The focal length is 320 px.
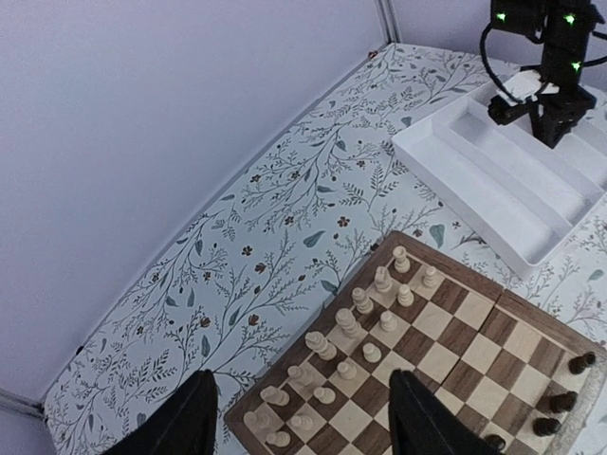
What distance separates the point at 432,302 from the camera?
295mm

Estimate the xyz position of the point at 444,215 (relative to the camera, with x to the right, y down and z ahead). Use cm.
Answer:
(17.7, -1.0, 37.4)

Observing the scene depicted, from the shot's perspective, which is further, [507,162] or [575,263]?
[507,162]

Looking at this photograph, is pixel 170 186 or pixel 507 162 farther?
pixel 170 186

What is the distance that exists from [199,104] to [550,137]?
537 mm

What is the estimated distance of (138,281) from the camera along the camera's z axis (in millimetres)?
505

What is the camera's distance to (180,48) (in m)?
0.424

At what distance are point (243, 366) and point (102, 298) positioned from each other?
0.317m

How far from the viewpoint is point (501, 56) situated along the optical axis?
1.761ft

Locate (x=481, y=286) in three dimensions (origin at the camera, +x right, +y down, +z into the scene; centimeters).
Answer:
(17.9, 6.3, 28.4)

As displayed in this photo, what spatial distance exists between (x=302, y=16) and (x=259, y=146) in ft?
0.900

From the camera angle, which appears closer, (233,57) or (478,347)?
(478,347)

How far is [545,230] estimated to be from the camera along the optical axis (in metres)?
0.307

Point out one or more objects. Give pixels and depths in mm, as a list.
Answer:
- ridged white tray [493,190]: 365 mm

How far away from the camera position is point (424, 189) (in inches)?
16.10

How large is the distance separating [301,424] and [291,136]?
1.550ft

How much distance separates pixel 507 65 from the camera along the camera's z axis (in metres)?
0.500

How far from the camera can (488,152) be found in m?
0.400
